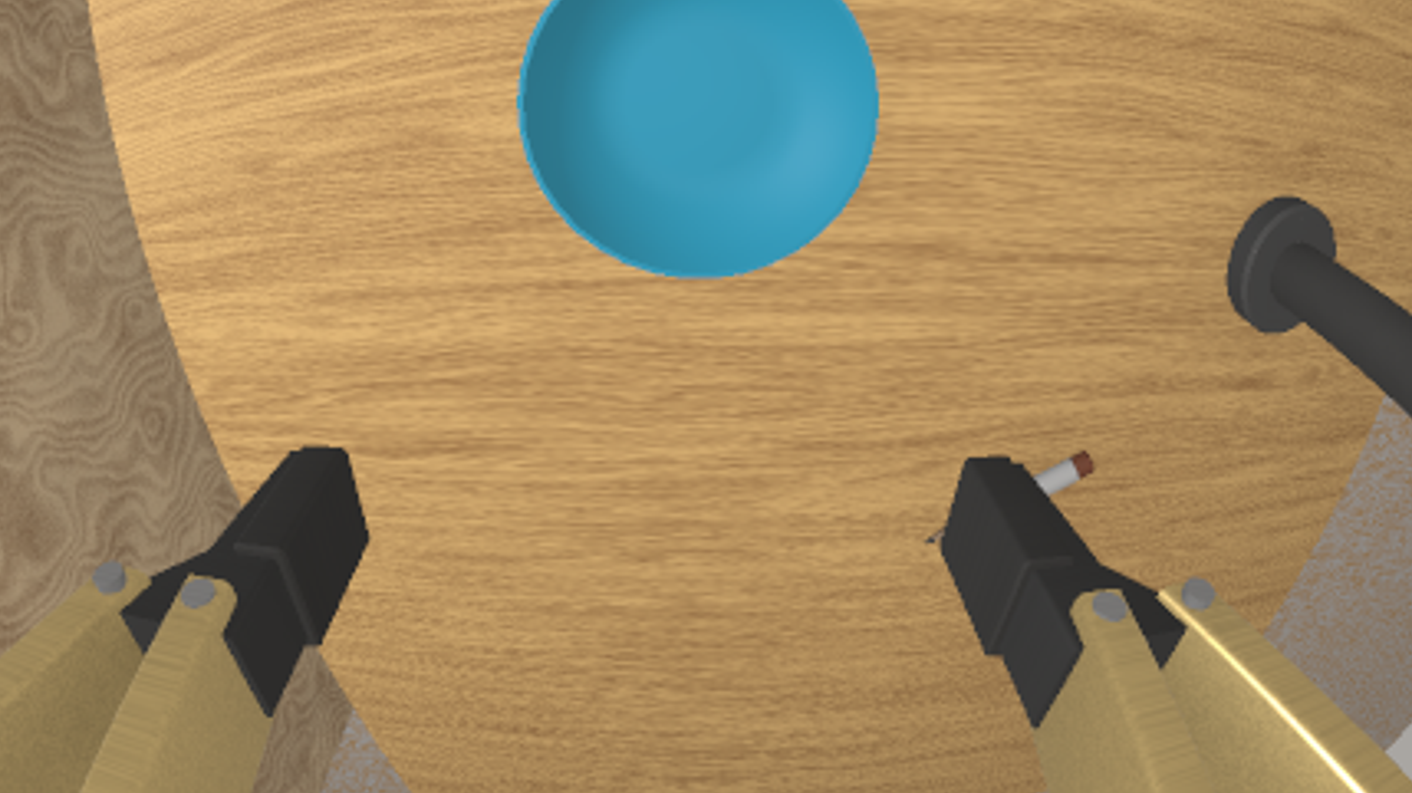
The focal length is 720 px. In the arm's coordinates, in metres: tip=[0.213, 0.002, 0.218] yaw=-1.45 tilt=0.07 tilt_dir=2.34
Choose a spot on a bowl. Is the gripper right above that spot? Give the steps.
Bowl: pixel (699, 103)
Where the gripper would land: (693, 133)
Offset right in the picture ≈ 0.002 m
Offset up in the picture ≈ 0.015 m
Picture right, in the arm's axes = (cos(yaw), sin(yaw)) = (cos(-1.45), sin(-1.45)) = (0.121, -0.993)
Picture up, in the arm's axes = (-sin(yaw), cos(yaw)) = (0.993, 0.121)
Move = offset right · picture right + offset up · picture up = 0.002 · (0.121, -0.993) + 0.015 · (0.993, 0.121) = (0.015, 0.000) m
Target = tip + move = (0.213, 0.002) + (0.015, 0.000) = (0.228, 0.002) m
Length of the move = √(0.015² + 0.000²) = 0.015 m
Lined up (within 0.02 m)? 0.015 < 0.02, so yes
